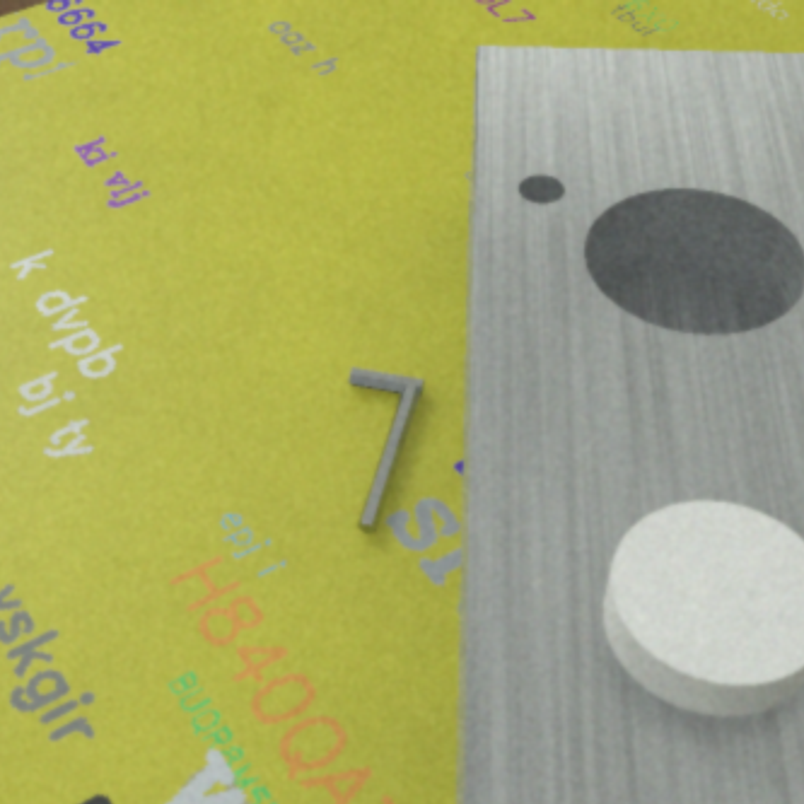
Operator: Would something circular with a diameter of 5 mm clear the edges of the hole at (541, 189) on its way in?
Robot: yes
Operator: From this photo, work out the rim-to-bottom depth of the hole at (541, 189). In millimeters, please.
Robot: about 6 mm
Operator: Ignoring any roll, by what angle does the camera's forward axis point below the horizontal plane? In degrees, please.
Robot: about 47°
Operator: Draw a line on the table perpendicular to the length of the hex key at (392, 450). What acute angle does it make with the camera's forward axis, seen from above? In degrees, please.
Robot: about 76°
